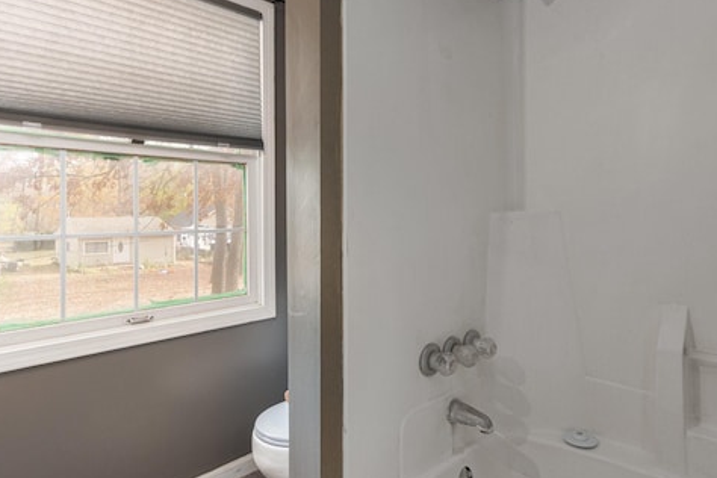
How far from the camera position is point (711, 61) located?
1.01 meters

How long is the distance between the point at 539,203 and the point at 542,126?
0.27 metres

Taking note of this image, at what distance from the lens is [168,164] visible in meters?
1.93

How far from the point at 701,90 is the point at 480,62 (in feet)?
2.06

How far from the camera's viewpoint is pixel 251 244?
2158 mm

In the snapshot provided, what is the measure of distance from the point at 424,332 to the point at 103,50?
5.32 ft

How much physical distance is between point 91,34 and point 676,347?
2247 millimetres

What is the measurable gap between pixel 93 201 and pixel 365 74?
53.5 inches

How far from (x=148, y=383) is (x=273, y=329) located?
0.59m

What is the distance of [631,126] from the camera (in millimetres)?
1153

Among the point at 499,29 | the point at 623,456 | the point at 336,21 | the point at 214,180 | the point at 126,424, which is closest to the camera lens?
the point at 336,21

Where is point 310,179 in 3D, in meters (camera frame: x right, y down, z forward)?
(-0.10, -0.14, 0.92)

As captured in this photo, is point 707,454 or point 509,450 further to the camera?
point 509,450

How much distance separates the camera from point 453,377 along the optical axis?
4.05ft

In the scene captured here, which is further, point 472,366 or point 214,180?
point 214,180

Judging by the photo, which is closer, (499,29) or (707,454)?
(707,454)

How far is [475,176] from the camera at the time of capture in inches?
51.1

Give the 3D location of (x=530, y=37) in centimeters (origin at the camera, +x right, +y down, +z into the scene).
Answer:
(61, -71, 136)

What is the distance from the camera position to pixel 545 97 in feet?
4.37

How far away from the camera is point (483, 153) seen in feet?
4.33

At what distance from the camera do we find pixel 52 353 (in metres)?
1.58

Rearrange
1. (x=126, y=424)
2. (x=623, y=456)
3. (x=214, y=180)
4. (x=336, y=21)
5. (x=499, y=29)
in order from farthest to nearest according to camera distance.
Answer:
1. (x=214, y=180)
2. (x=126, y=424)
3. (x=499, y=29)
4. (x=623, y=456)
5. (x=336, y=21)

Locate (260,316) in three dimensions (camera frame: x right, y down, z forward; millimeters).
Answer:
(-481, 393, 2117)
